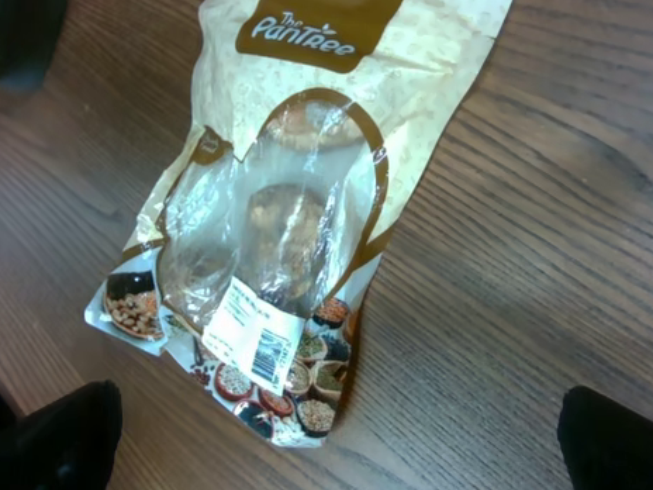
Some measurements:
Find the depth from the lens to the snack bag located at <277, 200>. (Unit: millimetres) Approx. 210 mm
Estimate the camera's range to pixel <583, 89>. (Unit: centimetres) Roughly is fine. Approx. 17 cm
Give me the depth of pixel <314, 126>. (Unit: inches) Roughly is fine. Approx. 8 in
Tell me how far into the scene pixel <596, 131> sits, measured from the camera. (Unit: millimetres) Approx. 163 mm
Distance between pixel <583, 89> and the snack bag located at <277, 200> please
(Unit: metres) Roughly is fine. Approx. 0.13 m
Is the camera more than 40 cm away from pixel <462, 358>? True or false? False
